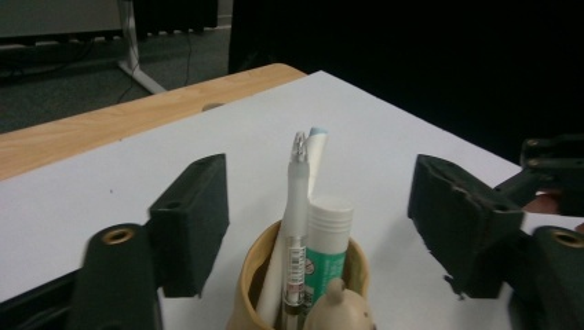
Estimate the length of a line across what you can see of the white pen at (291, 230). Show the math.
Physical size ≈ 1.4 cm
Edge pixels: (282, 230), (306, 231)
Apparent size = √((306 − 282)² + (231 − 230)²) = 24 px
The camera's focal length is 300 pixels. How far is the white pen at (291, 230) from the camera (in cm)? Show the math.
Depth = focal length × physical size ÷ apparent size = 300 × 1.4 ÷ 24 = 17.5 cm
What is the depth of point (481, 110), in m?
0.94
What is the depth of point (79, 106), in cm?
135.3
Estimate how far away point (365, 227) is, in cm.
29.4
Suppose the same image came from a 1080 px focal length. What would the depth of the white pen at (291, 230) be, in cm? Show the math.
Depth = focal length × physical size ÷ apparent size = 1080 × 1.4 ÷ 24 = 63.0 cm
